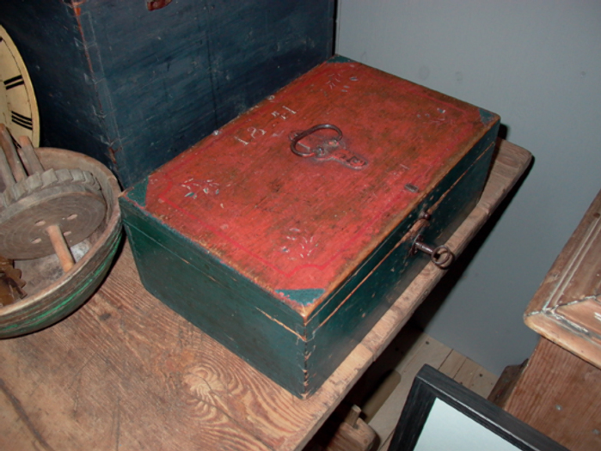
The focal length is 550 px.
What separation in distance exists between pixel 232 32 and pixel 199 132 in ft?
0.57

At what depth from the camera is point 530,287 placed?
1364 mm

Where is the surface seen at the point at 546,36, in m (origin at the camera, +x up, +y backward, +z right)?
(0.34, -0.99, 0.44)

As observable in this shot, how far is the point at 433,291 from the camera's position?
158 centimetres

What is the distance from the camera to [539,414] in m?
0.81

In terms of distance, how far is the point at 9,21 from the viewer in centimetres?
78

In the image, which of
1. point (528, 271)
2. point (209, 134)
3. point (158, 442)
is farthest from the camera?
point (528, 271)

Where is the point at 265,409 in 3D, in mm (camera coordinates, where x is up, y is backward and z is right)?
(-254, -760, -49)

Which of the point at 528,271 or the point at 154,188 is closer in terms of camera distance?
the point at 154,188

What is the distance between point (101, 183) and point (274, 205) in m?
0.28

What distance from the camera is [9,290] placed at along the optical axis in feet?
2.69

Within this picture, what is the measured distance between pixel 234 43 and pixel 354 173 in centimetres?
30

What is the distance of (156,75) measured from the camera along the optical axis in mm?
814

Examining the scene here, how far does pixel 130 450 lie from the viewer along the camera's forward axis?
0.72 meters

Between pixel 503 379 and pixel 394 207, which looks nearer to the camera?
pixel 394 207

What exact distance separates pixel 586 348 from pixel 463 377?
1060mm

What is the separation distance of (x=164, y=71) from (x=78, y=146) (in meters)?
0.20

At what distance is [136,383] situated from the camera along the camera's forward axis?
2.59ft

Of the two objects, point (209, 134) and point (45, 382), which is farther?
point (209, 134)

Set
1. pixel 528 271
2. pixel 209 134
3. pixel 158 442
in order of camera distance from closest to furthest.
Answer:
pixel 158 442, pixel 209 134, pixel 528 271

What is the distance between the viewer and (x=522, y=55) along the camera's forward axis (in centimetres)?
103

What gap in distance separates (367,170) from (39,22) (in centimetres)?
50

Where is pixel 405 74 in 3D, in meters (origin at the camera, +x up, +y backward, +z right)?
(0.33, -1.21, 0.23)
